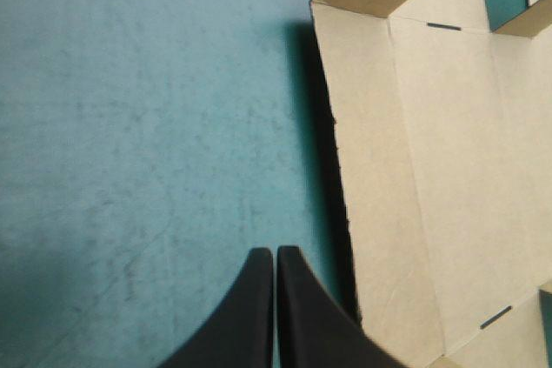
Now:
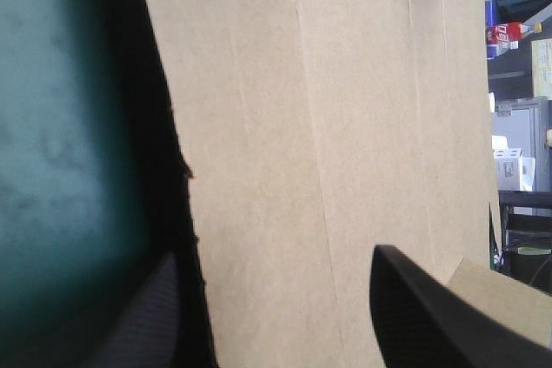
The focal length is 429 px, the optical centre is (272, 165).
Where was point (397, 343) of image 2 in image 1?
on the gripper
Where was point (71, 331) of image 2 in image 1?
on the gripper
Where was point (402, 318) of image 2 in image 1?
on the gripper
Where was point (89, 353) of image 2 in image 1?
on the gripper
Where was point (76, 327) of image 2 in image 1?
on the gripper
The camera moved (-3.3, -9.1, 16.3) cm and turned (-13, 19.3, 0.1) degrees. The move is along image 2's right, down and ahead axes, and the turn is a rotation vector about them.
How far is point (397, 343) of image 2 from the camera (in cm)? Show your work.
Match in image 1: it moves with the camera, so can't triangulate
Estimated depth ≈ 9.9 cm
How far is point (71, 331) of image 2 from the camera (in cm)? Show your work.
Match in image 1: it moves with the camera, so can't triangulate
Estimated depth ≈ 7.7 cm
